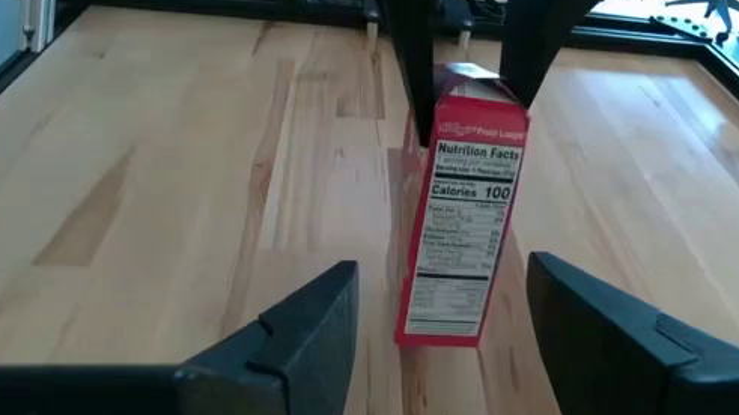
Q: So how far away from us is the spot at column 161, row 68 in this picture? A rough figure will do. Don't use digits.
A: four hundred fifty-nine millimetres
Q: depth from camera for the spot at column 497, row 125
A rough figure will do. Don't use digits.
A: one hundred ninety-one millimetres
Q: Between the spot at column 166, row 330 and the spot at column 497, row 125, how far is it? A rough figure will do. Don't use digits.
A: two hundred six millimetres
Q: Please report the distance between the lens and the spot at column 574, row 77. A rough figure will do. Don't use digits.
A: five hundred twenty-one millimetres
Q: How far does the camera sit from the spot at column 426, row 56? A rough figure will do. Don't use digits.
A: one hundred ninety millimetres
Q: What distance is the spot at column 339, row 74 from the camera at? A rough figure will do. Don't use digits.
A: four hundred seventy-nine millimetres
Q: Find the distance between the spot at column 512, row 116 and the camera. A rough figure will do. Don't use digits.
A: one hundred ninety millimetres
